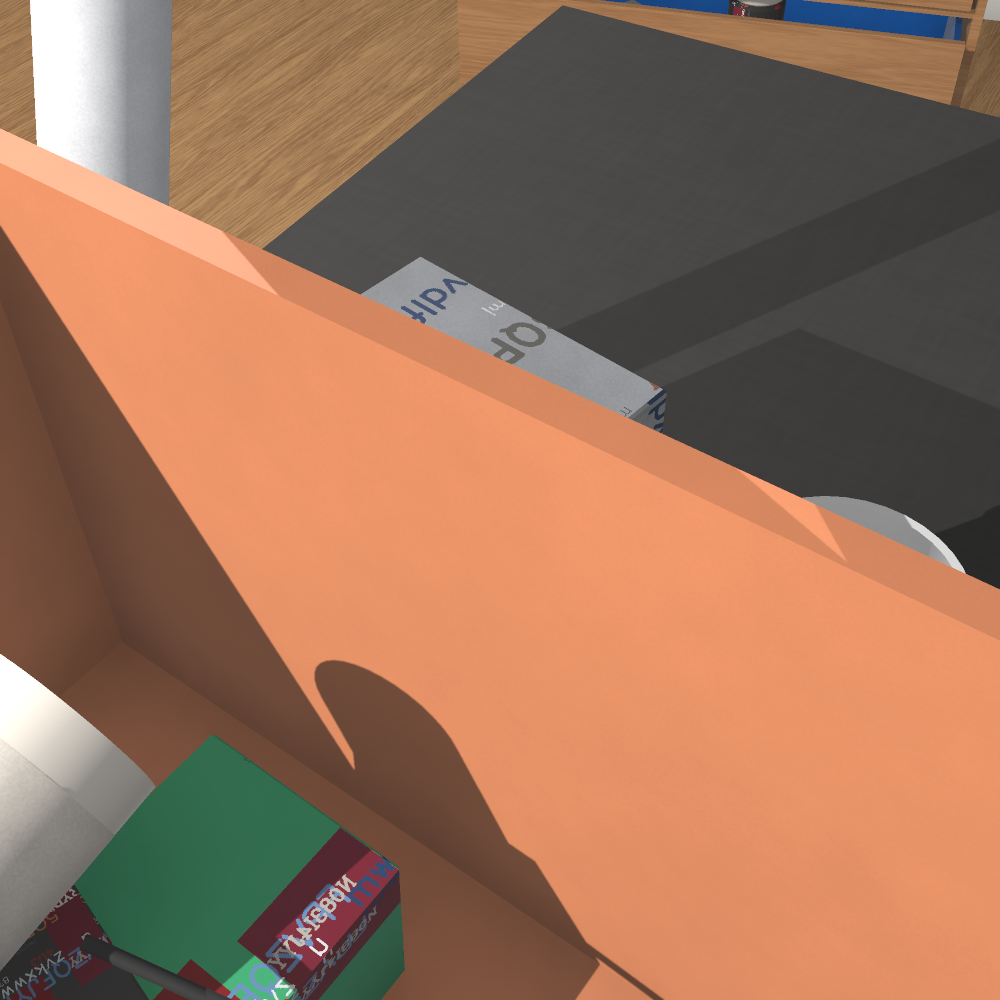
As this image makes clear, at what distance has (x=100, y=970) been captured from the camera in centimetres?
33.4

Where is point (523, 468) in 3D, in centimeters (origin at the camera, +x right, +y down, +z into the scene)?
(0.5, -0.7, 27.7)

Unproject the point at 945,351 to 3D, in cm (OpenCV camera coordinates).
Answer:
(21.1, -7.0, 61.9)

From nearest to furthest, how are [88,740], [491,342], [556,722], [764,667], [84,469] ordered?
[764,667], [88,740], [556,722], [491,342], [84,469]

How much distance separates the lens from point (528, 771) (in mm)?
360

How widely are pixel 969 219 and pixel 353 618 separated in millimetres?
474

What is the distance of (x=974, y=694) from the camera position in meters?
0.236

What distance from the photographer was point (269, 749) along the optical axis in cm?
46.6

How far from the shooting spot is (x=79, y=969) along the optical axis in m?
0.335

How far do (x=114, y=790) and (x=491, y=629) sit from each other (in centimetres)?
9.8

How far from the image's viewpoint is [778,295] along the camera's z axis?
651 millimetres

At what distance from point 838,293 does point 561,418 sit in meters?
0.427

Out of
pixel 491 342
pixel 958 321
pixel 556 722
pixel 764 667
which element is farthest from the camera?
pixel 958 321

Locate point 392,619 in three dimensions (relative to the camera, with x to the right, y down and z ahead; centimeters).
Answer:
(-2.9, 3.2, 35.5)

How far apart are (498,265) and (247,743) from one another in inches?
11.99

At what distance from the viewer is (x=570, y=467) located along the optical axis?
0.267m

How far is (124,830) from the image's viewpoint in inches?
14.33

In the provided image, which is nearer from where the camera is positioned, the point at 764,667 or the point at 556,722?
the point at 764,667

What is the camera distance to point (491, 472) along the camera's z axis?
0.935 ft

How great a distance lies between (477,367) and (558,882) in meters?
0.185

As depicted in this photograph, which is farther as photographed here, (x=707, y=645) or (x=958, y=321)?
(x=958, y=321)

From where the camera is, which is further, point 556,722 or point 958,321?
point 958,321

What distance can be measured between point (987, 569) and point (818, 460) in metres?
0.085
